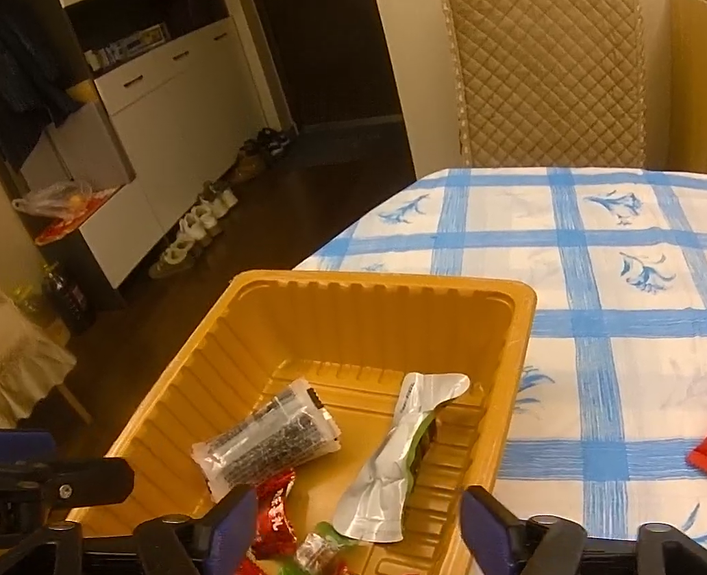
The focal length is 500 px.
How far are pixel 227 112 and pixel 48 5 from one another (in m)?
1.270

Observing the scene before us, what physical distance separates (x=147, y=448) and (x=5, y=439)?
0.096 m

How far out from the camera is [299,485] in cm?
29.7

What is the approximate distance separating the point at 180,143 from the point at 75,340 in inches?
41.51

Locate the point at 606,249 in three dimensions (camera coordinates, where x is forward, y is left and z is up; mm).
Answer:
(413, -221, 40)

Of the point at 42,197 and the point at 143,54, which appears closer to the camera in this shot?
the point at 42,197

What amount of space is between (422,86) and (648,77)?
0.602m

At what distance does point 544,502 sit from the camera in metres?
0.249

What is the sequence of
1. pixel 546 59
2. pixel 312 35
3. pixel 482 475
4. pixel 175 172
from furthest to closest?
pixel 312 35
pixel 175 172
pixel 546 59
pixel 482 475

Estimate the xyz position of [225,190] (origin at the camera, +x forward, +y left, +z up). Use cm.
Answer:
(253.2, 64.7, 50.4)

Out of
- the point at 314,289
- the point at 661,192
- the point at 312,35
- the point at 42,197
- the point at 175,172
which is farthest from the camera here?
the point at 312,35

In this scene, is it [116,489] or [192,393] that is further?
[192,393]

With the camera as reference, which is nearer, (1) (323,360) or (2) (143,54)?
(1) (323,360)

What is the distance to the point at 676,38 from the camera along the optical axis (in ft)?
3.117

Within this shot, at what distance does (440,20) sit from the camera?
1174 mm

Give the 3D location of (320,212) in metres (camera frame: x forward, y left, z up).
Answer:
(2.265, 0.143, 0.337)

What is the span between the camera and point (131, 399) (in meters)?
1.574

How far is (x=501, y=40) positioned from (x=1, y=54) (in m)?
1.782

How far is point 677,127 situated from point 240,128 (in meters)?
2.337

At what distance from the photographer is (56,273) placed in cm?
190.0

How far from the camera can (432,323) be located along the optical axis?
0.326m

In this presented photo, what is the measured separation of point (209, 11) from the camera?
8.557 ft

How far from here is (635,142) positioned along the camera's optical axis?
1007 millimetres
